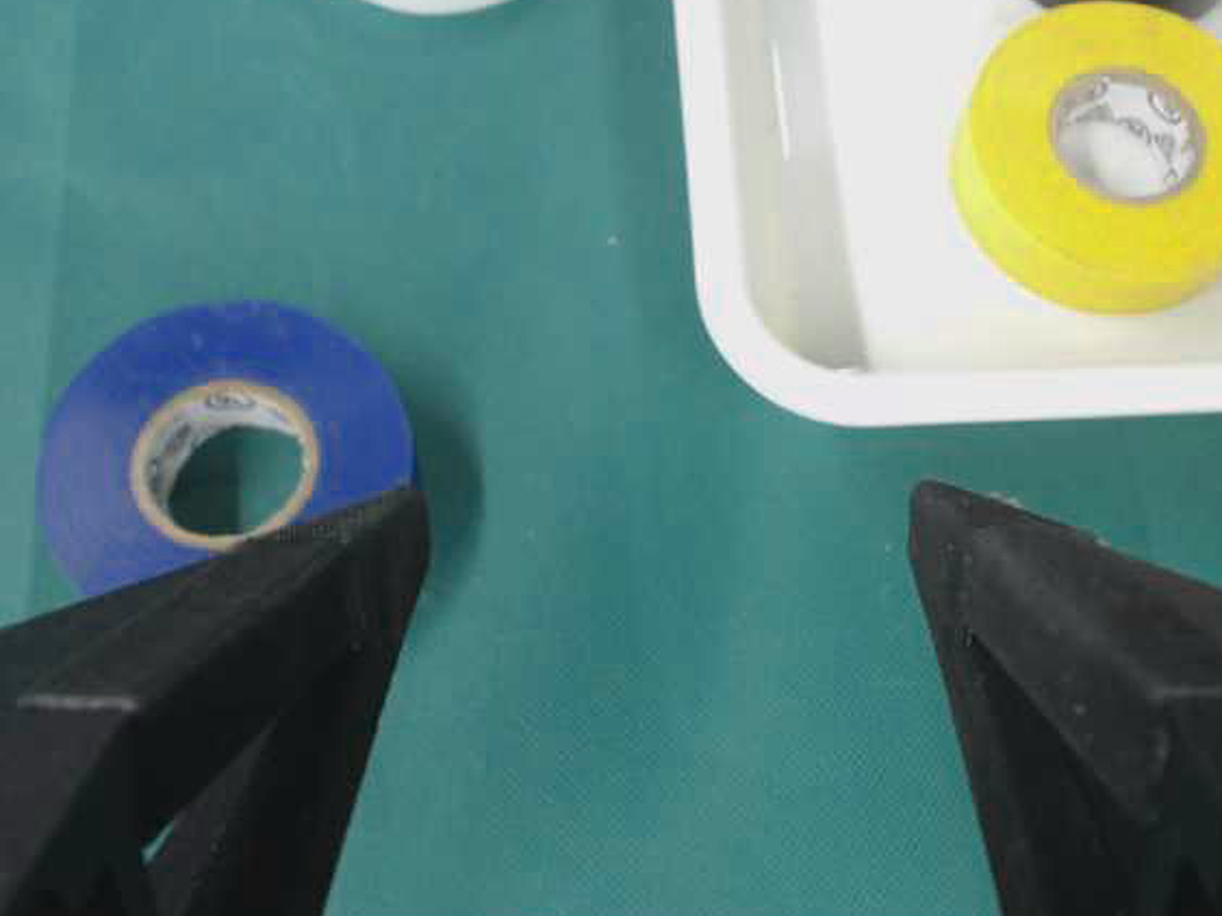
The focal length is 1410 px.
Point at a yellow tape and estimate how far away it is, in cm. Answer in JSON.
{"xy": [1092, 250], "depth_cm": 31.6}
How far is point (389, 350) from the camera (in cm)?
31.7
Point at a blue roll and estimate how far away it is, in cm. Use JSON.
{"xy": [205, 370], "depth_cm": 29.5}
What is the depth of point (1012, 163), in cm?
32.3
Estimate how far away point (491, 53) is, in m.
0.348
